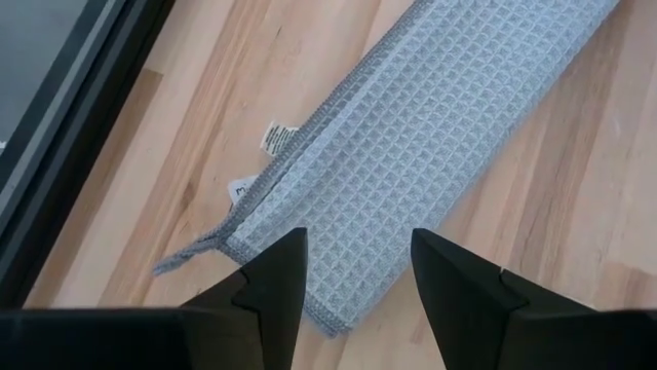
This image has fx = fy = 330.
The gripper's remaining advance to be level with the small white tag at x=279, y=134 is 96 mm.
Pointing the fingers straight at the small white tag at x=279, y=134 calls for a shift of 40 mm left and 19 mm up.
